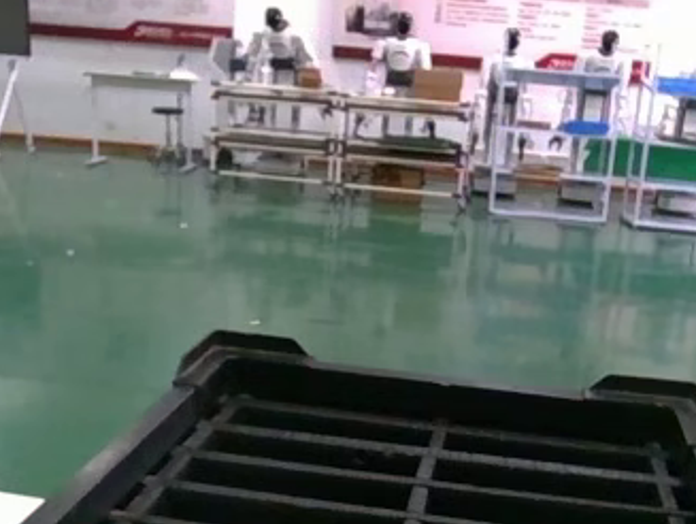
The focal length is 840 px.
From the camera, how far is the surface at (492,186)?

Roughly 6097 millimetres from the viewpoint.

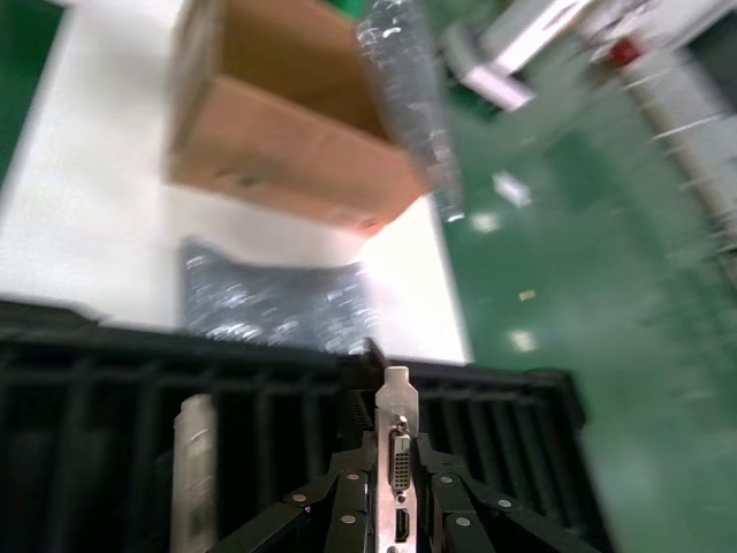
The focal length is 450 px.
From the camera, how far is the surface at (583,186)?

Roughly 3835 millimetres from the viewpoint.

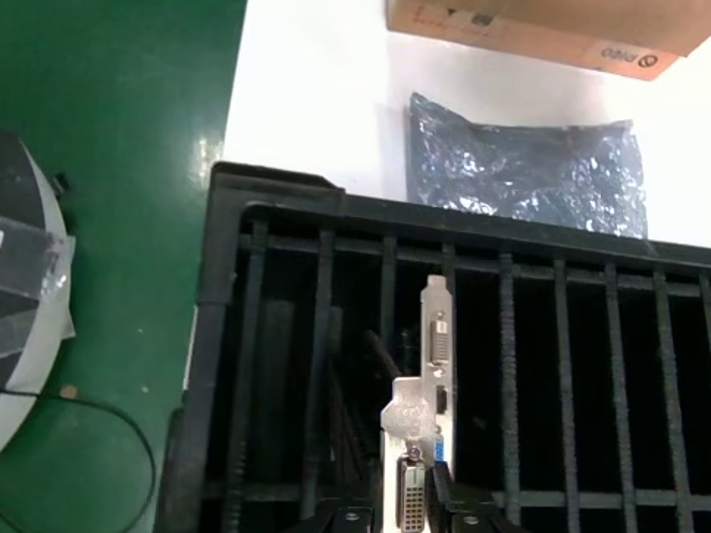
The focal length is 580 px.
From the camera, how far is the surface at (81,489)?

Roughly 1007 millimetres from the viewpoint.

